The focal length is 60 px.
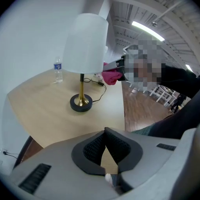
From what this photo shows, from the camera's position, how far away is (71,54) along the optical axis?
0.436 ft

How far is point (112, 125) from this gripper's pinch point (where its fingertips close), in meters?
0.201

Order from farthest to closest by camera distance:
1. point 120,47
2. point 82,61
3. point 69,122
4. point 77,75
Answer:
point 120,47
point 77,75
point 69,122
point 82,61

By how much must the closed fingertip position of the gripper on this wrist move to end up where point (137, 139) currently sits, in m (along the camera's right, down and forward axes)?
(0.031, -0.002, -0.053)

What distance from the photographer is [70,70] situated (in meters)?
0.154

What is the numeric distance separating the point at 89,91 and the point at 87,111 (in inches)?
7.26

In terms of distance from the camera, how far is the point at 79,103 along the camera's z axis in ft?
1.016

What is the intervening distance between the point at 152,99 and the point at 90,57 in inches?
142.95

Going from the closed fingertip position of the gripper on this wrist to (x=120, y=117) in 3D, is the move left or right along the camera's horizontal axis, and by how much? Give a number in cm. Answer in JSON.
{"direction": "right", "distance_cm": 10.7}

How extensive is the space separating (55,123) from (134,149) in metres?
0.306

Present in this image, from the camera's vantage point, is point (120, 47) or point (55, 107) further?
point (120, 47)

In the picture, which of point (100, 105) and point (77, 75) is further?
point (77, 75)

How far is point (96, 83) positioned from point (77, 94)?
0.278m

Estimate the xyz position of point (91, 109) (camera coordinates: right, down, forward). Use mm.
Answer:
(-51, 53, 338)

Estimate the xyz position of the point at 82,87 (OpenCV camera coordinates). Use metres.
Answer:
(-0.086, -0.059, 0.276)

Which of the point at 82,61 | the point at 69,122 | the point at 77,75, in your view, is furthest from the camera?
the point at 77,75

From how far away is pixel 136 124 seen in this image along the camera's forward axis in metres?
1.246

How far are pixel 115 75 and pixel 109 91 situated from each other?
0.944ft

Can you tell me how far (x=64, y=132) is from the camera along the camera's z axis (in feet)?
0.693

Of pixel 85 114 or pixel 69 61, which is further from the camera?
pixel 85 114

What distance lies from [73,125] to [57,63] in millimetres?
455

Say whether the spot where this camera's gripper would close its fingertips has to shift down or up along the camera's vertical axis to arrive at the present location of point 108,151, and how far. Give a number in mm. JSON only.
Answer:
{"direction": "down", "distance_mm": 155}

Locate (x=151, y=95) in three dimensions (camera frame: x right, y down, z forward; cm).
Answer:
(304.5, -23.7, 274.7)

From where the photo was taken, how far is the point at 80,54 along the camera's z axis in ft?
0.434

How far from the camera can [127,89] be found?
2516 millimetres

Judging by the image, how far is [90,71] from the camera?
164 mm

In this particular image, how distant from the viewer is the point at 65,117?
262 millimetres
